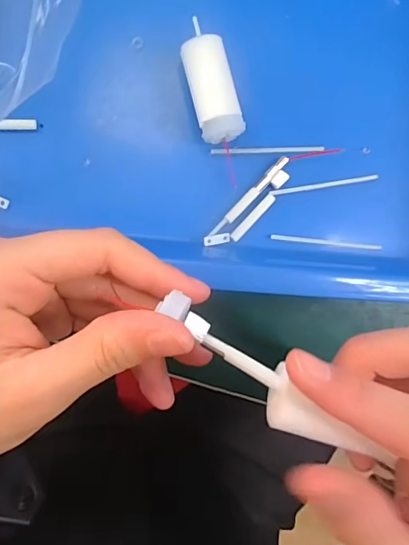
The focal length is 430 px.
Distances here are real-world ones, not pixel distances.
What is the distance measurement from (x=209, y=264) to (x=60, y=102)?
111 mm

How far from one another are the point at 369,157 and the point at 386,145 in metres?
0.012

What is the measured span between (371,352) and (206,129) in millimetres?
124

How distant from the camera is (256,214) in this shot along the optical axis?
222 millimetres

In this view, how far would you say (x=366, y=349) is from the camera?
0.505 ft

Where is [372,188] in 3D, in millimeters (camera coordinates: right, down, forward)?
(89, -46, 232)

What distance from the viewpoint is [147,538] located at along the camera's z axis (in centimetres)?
32.1

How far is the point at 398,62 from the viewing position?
0.229m

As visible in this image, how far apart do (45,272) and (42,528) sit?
25.0 centimetres

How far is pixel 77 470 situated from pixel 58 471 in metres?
0.014

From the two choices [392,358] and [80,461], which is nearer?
[392,358]

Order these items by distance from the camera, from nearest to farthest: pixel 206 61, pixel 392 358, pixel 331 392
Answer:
1. pixel 331 392
2. pixel 392 358
3. pixel 206 61

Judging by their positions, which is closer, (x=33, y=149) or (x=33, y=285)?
(x=33, y=285)

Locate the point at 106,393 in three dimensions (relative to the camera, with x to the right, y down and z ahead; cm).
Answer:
(-7.9, 9.4, 35.0)

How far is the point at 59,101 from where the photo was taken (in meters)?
0.205

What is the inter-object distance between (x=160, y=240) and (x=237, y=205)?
0.143ft

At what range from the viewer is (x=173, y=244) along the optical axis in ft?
0.726

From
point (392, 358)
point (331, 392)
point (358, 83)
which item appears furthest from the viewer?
point (358, 83)

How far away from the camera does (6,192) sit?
0.673 feet

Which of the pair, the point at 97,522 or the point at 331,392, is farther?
the point at 97,522

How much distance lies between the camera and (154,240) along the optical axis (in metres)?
0.222

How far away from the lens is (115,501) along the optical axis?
326 mm

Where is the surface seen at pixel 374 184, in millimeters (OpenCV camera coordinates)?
(91, -48, 232)
